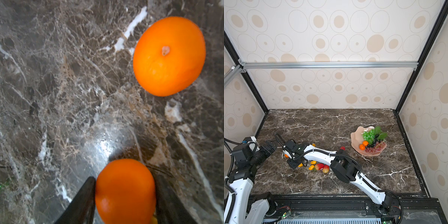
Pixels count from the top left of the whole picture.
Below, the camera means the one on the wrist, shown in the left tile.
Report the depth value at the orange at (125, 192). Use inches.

Looks like 3.0 in.

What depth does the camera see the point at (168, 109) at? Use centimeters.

Its depth is about 9.4 cm.

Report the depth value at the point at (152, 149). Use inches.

The camera is 3.9 in from the point at (152, 149).

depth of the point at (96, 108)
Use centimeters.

It's 11.5 cm away.

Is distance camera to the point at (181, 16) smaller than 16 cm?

Yes.

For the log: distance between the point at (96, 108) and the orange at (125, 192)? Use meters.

Roughly 0.066 m in a straight line.

